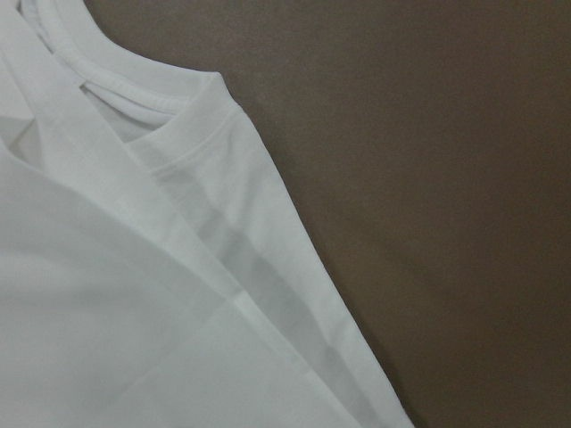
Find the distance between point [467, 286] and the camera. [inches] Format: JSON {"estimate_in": 7.2}
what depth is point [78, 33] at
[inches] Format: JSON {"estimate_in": 9.4}
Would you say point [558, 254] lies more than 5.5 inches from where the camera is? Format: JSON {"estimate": true}
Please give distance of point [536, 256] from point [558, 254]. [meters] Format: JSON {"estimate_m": 0.009}
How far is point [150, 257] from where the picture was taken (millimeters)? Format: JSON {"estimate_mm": 207}
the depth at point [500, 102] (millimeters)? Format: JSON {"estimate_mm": 198}
